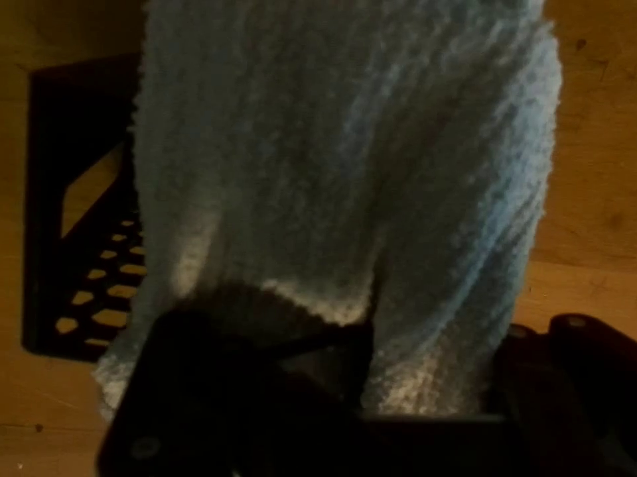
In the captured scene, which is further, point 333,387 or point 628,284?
point 628,284

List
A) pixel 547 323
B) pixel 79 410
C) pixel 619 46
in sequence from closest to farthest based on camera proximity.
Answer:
1. pixel 619 46
2. pixel 79 410
3. pixel 547 323

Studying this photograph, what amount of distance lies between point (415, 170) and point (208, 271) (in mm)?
55

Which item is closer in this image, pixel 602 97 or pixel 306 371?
pixel 306 371

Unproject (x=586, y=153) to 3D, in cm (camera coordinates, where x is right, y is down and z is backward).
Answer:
(14.8, -4.7, -27.9)

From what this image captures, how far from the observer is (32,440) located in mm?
302

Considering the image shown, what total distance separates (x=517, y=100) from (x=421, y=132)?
20 mm

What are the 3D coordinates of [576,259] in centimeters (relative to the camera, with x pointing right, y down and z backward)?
(15.5, 1.3, -30.5)

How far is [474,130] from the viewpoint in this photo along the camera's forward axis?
4.18 inches

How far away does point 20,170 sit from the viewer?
242 millimetres

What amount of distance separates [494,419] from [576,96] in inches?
9.10

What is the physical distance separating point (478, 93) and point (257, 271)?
64 millimetres

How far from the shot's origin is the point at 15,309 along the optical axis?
269mm

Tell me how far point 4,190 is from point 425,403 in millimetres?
239

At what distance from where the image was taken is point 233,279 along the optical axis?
0.12 metres

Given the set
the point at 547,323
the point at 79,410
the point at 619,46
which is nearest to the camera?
the point at 619,46

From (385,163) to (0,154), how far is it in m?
0.22

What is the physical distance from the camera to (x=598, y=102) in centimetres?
26.9

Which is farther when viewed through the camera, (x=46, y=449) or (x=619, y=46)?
(x=46, y=449)

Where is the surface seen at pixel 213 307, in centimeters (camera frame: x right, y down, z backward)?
(-2.7, 1.8, -12.3)

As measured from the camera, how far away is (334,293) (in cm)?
12.2

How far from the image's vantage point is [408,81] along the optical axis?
10.6 centimetres

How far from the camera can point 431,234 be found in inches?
4.41
